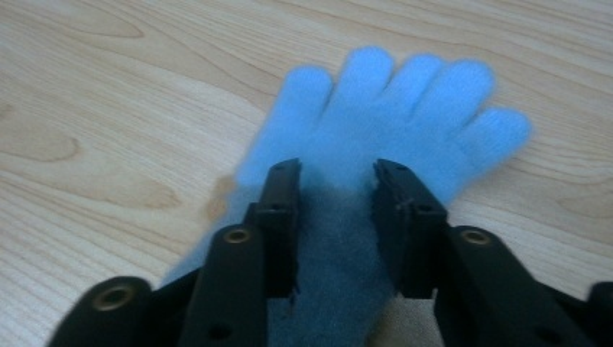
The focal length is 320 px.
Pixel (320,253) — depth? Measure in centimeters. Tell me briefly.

Pixel (320,253) lies at roughly 8.9cm from the camera.

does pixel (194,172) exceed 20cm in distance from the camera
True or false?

false

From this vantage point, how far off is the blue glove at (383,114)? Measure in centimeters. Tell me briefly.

Looking through the camera, the blue glove at (383,114) is about 10.4cm away.

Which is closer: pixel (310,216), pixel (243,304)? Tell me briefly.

Of pixel (310,216) and pixel (243,304), the lower depth value goes to pixel (243,304).

